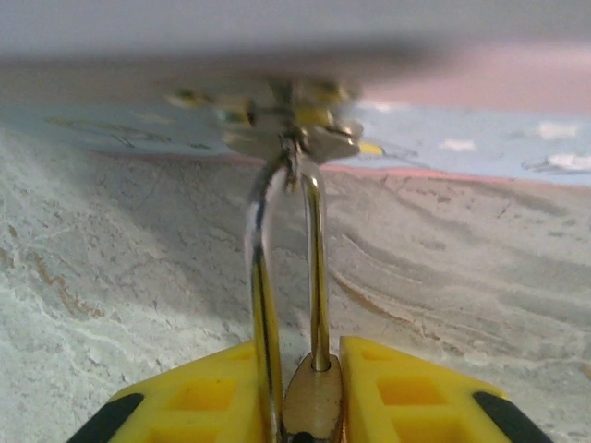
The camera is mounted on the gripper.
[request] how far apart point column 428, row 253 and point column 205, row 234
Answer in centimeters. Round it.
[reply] about 6 centimeters
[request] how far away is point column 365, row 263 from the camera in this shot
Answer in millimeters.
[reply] about 99 millimeters
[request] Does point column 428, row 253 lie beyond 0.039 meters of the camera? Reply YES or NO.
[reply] YES
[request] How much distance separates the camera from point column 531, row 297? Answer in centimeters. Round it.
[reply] about 9 centimeters
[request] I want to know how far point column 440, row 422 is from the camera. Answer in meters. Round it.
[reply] about 0.06 meters
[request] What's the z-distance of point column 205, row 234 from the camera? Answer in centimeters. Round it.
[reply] about 11 centimeters
